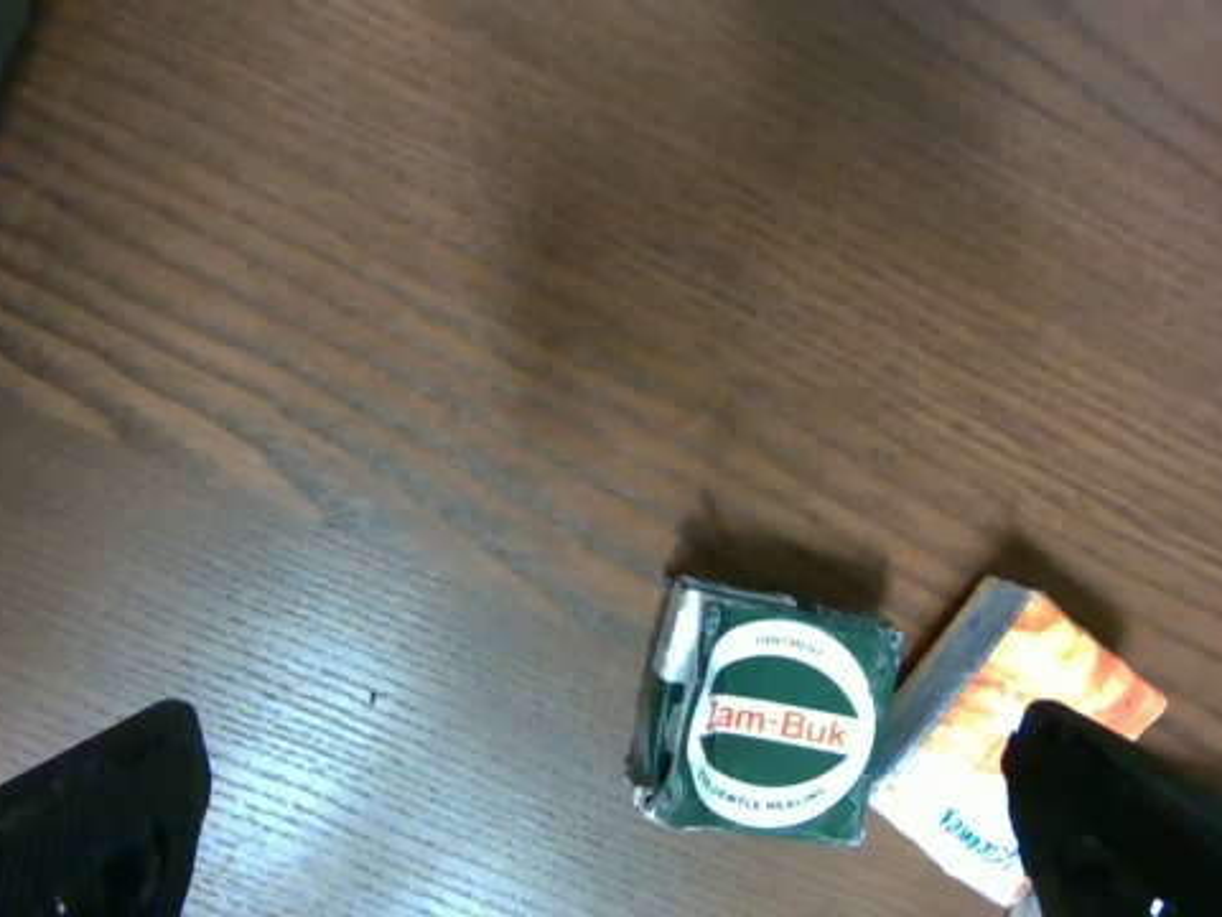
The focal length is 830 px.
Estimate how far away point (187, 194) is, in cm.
22.5
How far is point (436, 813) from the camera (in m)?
0.238
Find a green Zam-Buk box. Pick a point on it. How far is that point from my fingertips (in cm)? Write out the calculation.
Where the fingertips would meet: pixel (590, 753), depth ~ 9.5 cm
Green Zam-Buk box: pixel (765, 696), depth ~ 21.4 cm
Forward = object depth - fingertip depth = 21.4 - 9.5 = 11.9 cm
Right of the fingertips ~ 4.4 cm
Down from the fingertips ~ 2.7 cm
Straight-line distance = sqrt(forward**2 + right**2 + down**2) = sqrt(11.9**2 + 4.4**2 + 2.7**2) = 13.0 cm
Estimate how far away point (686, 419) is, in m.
0.239
